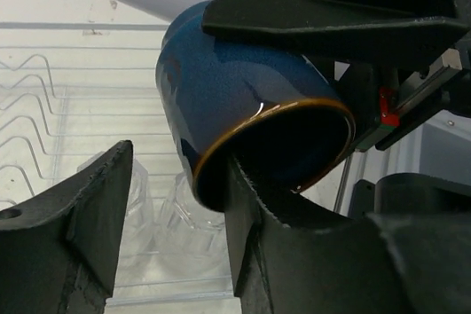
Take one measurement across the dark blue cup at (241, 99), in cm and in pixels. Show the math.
Real size ≈ 5.9 cm
Opposite edges: (168, 123), (320, 74)
Size in pixels = √((320 − 168)² + (123 − 74)²) = 160 px
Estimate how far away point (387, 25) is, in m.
0.106
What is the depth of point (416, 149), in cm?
49.7
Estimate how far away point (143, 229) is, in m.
0.390
